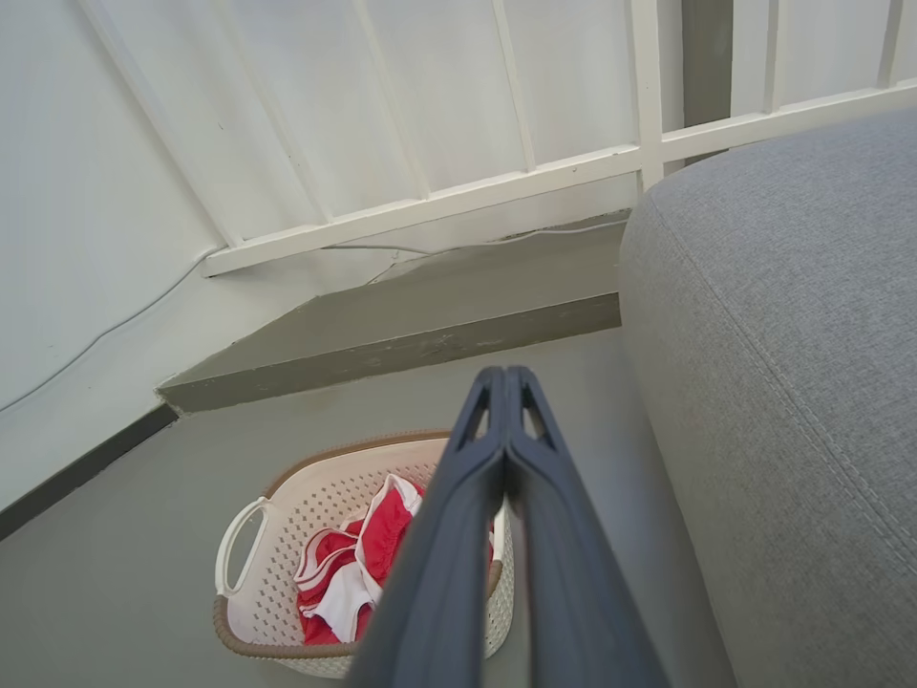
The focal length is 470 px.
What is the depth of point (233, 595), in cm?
44.7
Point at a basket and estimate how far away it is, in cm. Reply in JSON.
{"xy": [330, 485], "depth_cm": 56.9}
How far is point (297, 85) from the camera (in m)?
0.908
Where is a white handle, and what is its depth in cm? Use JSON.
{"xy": [257, 505], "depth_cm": 50.9}
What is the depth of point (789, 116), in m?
0.736
